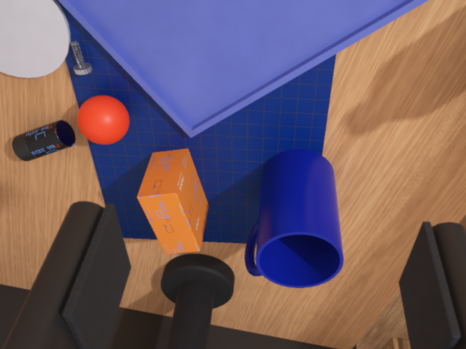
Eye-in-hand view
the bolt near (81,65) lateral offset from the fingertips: left 0.169 m
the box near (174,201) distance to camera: 0.419 m
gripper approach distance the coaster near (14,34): 0.282 m
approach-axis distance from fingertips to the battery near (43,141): 0.260 m
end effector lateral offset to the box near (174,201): left 0.095 m
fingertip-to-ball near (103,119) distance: 0.326 m
